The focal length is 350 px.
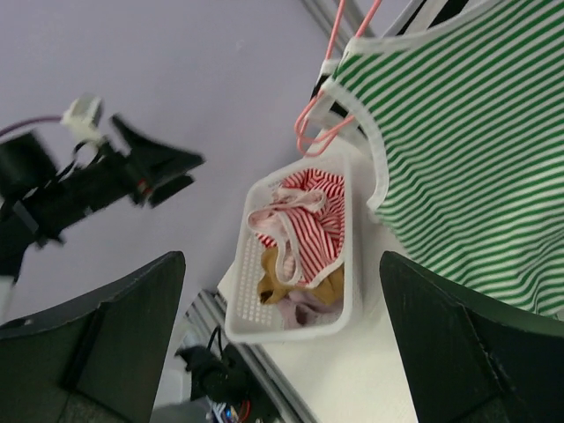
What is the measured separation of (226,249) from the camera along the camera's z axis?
35.86 inches

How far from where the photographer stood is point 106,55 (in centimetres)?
62.2

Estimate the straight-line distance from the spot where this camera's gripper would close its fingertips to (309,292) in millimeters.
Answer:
442

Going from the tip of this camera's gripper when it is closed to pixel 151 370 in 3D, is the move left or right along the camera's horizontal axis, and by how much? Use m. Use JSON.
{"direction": "left", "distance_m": 0.043}

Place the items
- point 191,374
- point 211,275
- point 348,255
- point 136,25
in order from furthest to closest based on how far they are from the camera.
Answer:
1. point 211,275
2. point 136,25
3. point 191,374
4. point 348,255

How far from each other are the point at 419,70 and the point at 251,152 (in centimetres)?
60.2

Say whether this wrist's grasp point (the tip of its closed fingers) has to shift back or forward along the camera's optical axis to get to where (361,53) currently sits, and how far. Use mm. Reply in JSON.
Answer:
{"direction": "forward", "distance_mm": 122}

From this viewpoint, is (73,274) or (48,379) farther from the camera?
(73,274)

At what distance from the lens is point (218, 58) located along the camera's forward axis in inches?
28.82

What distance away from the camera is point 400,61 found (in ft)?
0.908

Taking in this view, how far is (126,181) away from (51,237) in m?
0.109

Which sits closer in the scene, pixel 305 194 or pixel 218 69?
pixel 305 194

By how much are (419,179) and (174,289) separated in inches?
11.53

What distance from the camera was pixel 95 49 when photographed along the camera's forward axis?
611 millimetres

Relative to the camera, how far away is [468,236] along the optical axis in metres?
0.381

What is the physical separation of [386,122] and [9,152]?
39.2 cm

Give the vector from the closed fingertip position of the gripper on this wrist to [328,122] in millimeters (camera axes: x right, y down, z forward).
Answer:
(44, -111, 192)

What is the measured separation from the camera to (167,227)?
80.2 cm

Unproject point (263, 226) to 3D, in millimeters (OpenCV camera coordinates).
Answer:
(-37, 20, 596)

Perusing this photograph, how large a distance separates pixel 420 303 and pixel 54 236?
0.445 metres

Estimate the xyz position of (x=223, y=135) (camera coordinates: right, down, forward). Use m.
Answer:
(-0.143, -0.185, 0.796)

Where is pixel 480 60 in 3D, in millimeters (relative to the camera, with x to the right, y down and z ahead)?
(158, -126, 277)

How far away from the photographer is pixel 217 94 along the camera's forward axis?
756mm

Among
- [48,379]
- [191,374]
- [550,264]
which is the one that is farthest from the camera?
[191,374]

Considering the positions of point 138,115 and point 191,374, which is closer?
point 191,374

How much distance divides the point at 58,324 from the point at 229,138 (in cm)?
76.5

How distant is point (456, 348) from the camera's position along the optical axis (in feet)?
0.284
